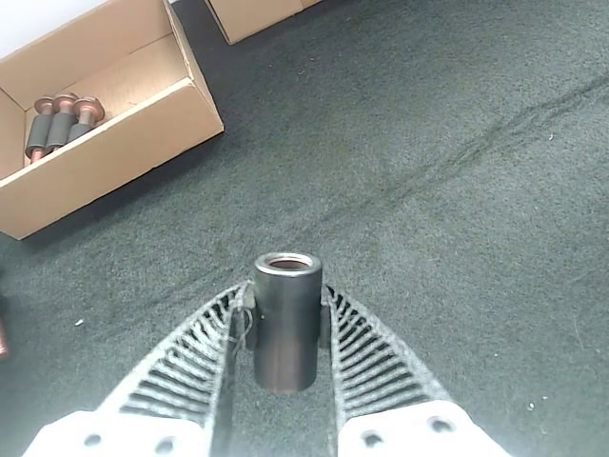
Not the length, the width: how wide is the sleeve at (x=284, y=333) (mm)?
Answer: Approx. 19 mm
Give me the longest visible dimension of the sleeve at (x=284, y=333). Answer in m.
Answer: Approx. 0.040 m
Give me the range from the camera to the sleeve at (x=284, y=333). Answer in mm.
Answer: Approx. 120 mm
